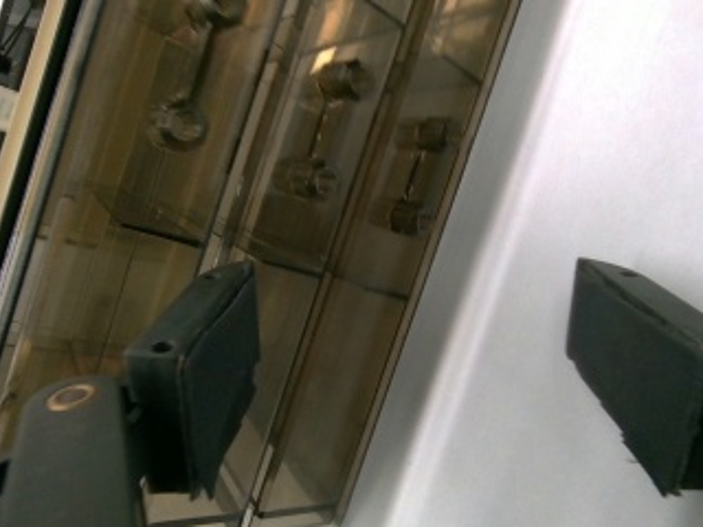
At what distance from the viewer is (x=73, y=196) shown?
95mm

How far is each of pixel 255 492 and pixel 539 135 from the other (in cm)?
12.9

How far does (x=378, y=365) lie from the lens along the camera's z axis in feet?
0.50

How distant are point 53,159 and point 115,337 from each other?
1.45 inches

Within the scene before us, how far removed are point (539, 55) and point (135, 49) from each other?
0.360 ft

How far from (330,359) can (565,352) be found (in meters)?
0.06

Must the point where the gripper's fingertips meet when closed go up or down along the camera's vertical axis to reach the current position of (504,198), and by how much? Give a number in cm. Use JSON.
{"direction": "up", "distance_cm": 2.6}

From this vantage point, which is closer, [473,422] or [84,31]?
[84,31]

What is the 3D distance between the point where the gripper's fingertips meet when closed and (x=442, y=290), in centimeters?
3.7

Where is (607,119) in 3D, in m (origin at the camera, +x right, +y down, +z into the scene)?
(0.065, -0.037, 0.119)

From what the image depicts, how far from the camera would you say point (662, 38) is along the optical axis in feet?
0.37

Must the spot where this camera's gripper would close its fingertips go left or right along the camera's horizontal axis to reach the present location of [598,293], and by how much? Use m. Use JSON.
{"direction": "right", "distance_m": 0.031}

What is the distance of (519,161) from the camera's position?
13.6 centimetres

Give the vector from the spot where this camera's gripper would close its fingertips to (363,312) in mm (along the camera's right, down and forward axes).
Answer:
(-9, 7, 29)

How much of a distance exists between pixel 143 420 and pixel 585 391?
94 millimetres

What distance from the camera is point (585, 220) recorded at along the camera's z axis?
0.385 ft

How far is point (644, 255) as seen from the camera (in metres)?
0.10

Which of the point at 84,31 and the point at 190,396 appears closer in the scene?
the point at 190,396

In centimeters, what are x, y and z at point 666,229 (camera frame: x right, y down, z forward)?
(7.0, -0.8, 10.3)

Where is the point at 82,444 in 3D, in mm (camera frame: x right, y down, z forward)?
(-30, 20, 54)

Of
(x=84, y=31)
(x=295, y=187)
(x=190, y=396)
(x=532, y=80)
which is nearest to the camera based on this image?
(x=190, y=396)

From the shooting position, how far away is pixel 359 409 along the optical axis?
0.15 m

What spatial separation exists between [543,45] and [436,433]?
0.389ft

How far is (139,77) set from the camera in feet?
0.31

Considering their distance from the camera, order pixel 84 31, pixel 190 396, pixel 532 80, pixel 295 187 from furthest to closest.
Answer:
pixel 532 80 > pixel 295 187 > pixel 84 31 > pixel 190 396

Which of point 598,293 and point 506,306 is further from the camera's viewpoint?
point 506,306

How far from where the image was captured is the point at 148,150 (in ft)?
0.33
